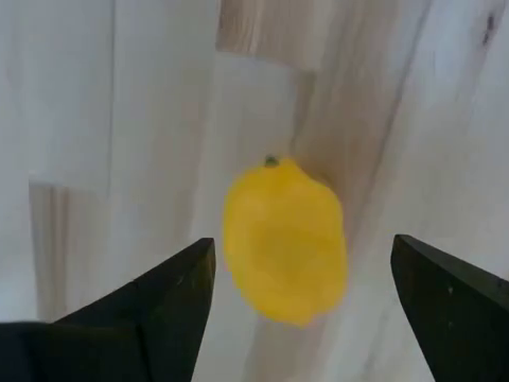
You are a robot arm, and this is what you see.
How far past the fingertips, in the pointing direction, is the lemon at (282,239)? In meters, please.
0.016

